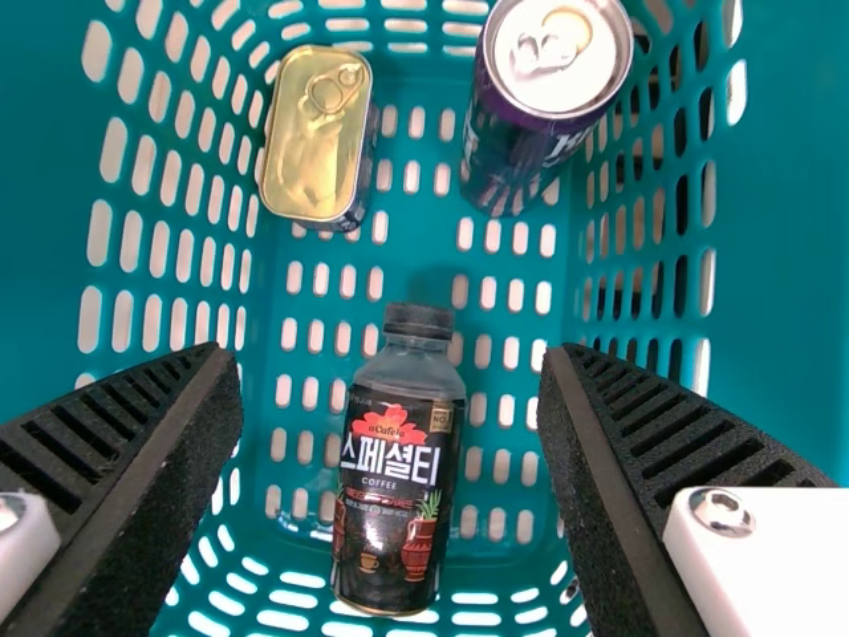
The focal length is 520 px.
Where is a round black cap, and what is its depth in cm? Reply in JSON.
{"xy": [407, 319], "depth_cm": 28.4}
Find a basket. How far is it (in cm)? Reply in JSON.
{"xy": [670, 255], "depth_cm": 21.7}
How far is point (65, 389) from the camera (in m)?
0.192
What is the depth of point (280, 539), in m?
0.330
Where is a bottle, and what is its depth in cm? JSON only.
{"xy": [405, 417], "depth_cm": 26.8}
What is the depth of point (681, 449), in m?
0.083
